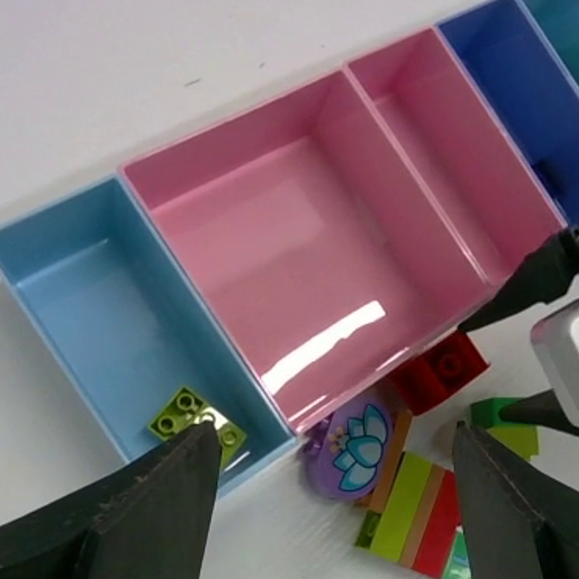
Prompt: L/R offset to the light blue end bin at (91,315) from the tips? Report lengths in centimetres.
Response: 15.0 centimetres to the left, roughly.

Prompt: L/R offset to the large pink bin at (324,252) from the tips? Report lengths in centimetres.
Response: 1.6 centimetres to the left, roughly.

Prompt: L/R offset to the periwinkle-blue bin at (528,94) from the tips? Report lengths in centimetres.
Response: 13.4 centimetres to the right, roughly.

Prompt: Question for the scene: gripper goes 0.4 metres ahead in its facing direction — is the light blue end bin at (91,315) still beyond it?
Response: no

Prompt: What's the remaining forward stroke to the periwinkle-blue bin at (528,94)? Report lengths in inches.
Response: 14.2 inches from the fingertips.

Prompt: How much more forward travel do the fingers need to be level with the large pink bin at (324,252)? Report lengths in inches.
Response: That'd be 9.5 inches.

